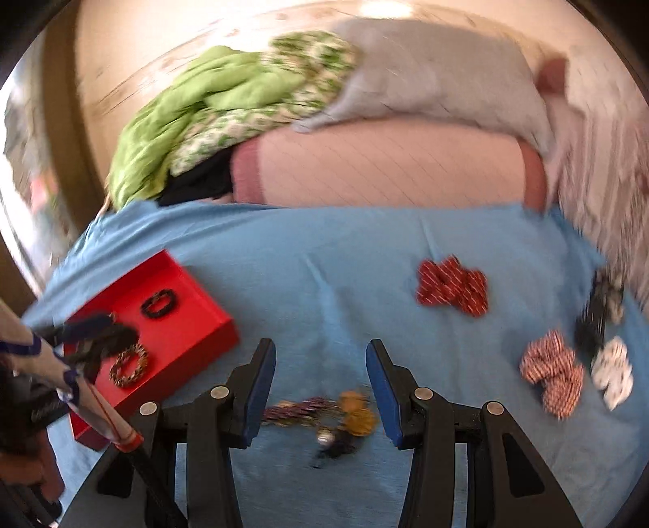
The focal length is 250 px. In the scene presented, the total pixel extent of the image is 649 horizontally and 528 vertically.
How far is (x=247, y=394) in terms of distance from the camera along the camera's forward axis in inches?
2.96

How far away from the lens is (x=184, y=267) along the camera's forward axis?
0.374m

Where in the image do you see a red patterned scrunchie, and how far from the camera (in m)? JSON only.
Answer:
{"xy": [452, 286], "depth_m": 0.238}

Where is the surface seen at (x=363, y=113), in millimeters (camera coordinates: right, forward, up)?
(88, 423, 343)

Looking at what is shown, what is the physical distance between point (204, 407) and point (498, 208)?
0.606 metres

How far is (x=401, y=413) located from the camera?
6.9 cm

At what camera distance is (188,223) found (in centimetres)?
49.5

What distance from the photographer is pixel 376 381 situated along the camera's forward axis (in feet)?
0.321

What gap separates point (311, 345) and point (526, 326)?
25.1 centimetres

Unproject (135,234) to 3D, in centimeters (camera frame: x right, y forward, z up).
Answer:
(-41.9, 44.4, 10.4)

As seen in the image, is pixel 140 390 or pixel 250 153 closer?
pixel 140 390

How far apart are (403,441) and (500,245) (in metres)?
0.401

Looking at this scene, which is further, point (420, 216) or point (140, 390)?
point (420, 216)

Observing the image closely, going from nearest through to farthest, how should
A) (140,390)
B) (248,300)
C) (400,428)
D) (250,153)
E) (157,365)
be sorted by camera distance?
(400,428) → (140,390) → (157,365) → (248,300) → (250,153)

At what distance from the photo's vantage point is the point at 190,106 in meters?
0.485

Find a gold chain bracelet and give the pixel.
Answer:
[129,364]

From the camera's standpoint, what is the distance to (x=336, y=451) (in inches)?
6.12

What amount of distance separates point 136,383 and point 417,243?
42.3 cm

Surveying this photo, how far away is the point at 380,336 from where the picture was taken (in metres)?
0.241
